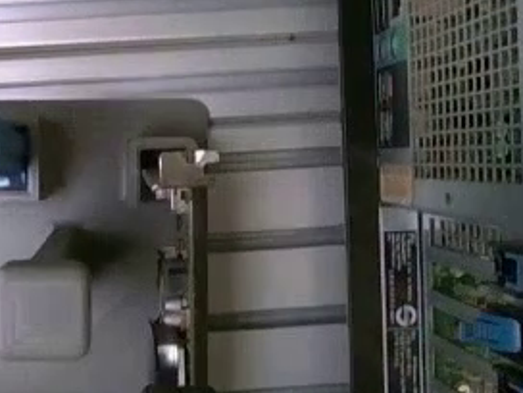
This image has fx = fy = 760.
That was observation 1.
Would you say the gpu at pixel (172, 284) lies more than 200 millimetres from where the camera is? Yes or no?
Yes
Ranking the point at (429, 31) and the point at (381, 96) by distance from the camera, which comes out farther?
The point at (381, 96)
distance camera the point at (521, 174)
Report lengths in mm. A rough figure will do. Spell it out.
Two hundred forty-nine millimetres
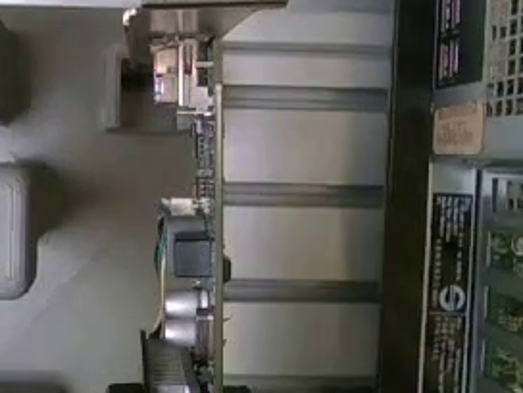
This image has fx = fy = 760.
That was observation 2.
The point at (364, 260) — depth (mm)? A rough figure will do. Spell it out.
Three hundred twenty-one millimetres
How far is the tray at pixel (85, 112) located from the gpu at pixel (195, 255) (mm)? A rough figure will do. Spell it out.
One hundred sixty-two millimetres
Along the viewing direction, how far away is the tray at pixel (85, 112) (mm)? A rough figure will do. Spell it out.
Two hundred ninety-two millimetres
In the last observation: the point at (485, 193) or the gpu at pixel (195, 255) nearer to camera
The gpu at pixel (195, 255)
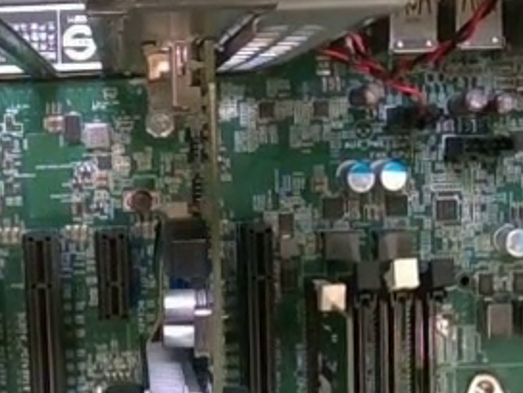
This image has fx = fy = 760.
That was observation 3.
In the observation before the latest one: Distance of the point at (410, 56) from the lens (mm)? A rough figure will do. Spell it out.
Three hundred three millimetres
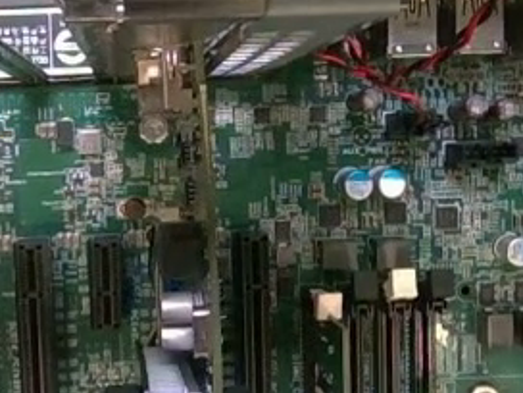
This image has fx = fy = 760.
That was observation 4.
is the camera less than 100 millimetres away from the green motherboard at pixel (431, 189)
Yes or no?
No
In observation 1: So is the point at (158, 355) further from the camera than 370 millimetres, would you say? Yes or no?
No
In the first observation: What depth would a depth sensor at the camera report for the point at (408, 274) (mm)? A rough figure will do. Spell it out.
Three hundred seventy-eight millimetres
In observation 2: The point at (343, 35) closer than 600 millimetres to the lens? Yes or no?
Yes
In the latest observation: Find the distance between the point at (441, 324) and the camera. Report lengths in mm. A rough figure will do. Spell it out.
Two hundred thirty-one millimetres
